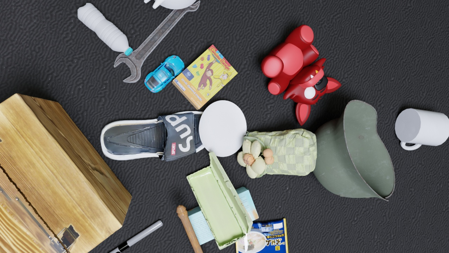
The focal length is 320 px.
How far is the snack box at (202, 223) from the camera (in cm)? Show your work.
Opposite edges: (192, 228), (253, 201)
Physical span ≈ 15.9 cm
Span in the image = √((253 − 192)² + (228 − 201)²) = 67 px
Depth = focal length × physical span / span in the image = 320 × 15.9 / 67 = 75.9 cm
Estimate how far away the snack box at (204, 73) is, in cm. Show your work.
Opposite edges: (184, 96), (225, 58)
Physical span ≈ 13.3 cm
Span in the image = √((225 − 184)² + (96 − 58)²) = 56 px
Depth = focal length × physical span / span in the image = 320 × 13.3 / 56 = 76.0 cm
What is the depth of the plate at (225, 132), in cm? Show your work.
Opposite edges: (222, 100), (222, 157)
Physical span ≈ 13.8 cm
Span in the image = 157 − 100 = 57 px
Depth = focal length × physical span / span in the image = 320 × 13.8 / 57 = 77.5 cm
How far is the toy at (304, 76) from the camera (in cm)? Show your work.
Opposite edges: (287, 36), (337, 90)
Physical span ≈ 17.7 cm
Span in the image = √((337 − 287)² + (90 − 36)²) = 74 px
Depth = focal length × physical span / span in the image = 320 × 17.7 / 74 = 76.5 cm
